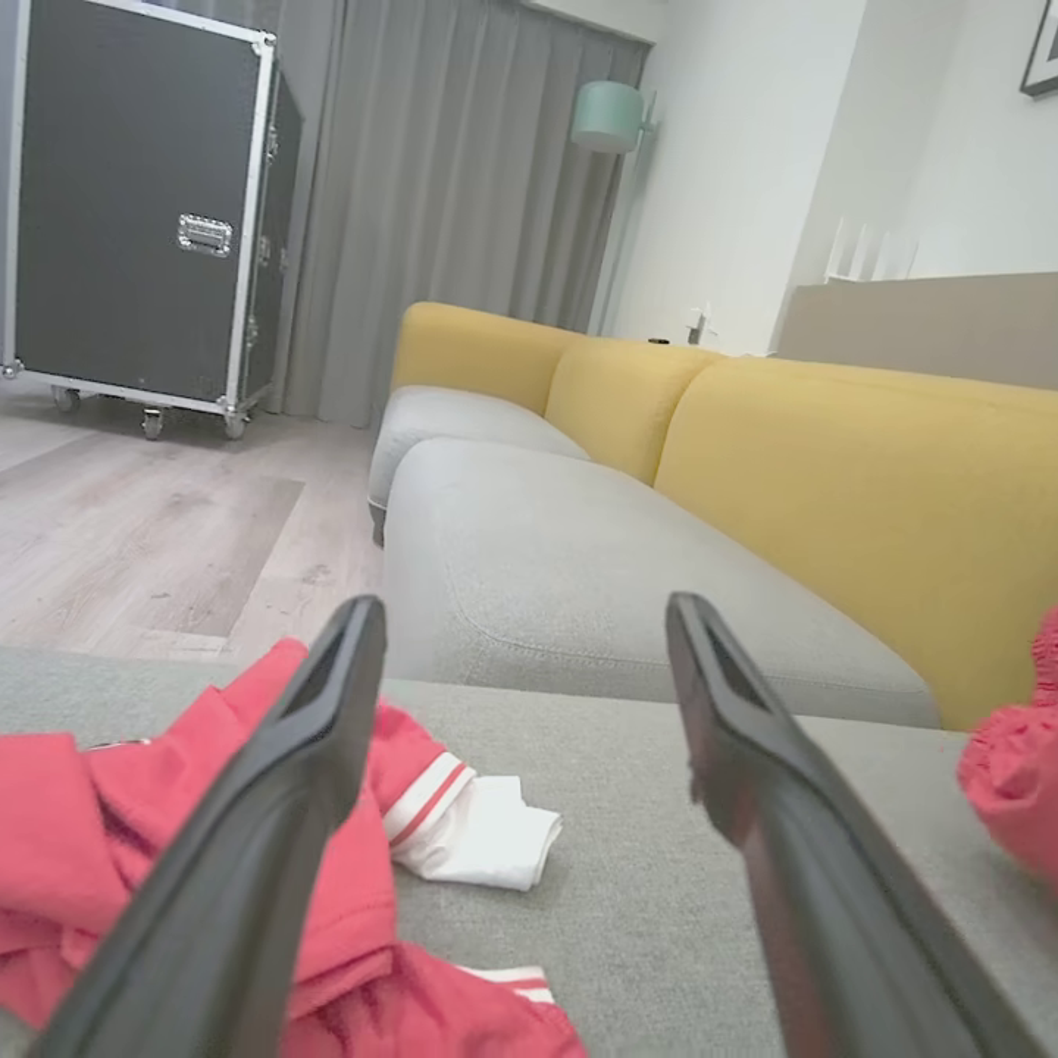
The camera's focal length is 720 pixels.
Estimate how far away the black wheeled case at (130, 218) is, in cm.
209.7
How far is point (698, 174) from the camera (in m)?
2.53
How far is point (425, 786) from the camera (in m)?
0.29
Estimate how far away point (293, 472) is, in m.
2.41
